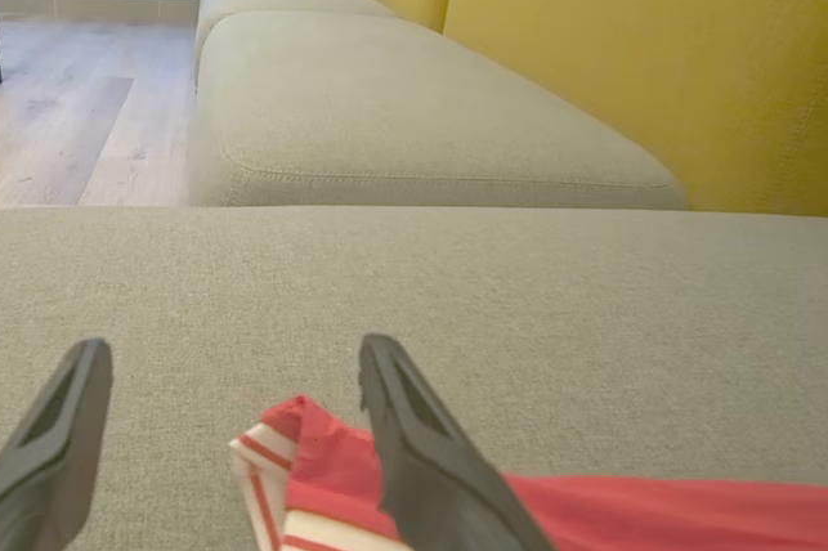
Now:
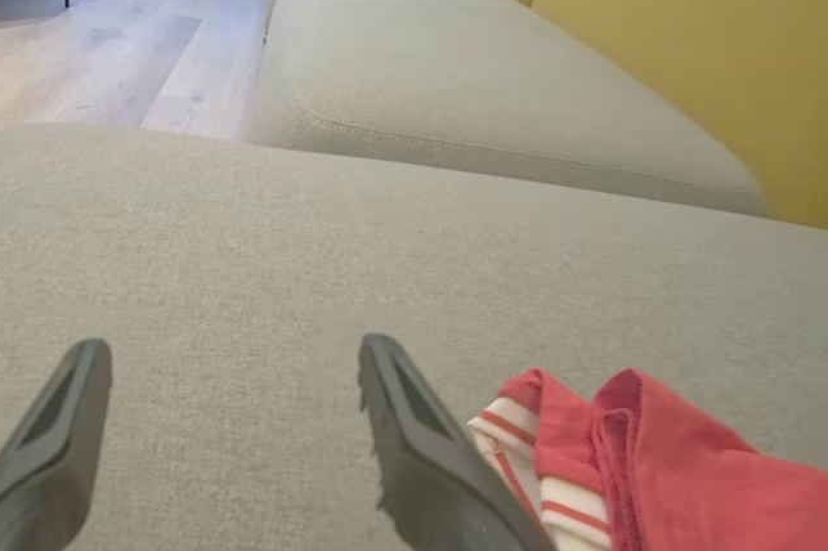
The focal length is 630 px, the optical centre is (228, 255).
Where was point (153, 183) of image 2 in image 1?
[93, 262]
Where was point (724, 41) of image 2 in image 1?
[622, 46]
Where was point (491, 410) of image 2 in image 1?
hidden
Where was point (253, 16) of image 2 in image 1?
[183, 69]
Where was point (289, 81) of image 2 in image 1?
[220, 136]
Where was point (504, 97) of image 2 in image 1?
[425, 126]
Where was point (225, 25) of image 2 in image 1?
[158, 81]
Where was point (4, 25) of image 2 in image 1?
out of view
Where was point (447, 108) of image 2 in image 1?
[373, 144]
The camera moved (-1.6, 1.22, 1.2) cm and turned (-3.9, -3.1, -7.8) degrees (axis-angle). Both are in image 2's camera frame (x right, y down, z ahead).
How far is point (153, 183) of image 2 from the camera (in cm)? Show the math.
In image 1: (93, 262)
Lens distortion: small
Corrected for the turn = (93, 262) rotated by (3.9, 3.1, 7.8) degrees = (131, 203)
Disparity in x = 131 - 153 = -22 px
Pixels from centre = 131 - 228 = -97 px
Depth = (focal length * move right - pixels from centre * move ahead) / disparity = (630 * (-1.6) - (-97) * 1.2) / (-22) = (-1008 - (-116.4)) / (-22) = -891.6 / (-22) = 40.5 cm
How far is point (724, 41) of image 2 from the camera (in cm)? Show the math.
In image 1: (622, 46)
Lens distortion: too large to triangulate
Estimated depth ≈ 82.7 cm
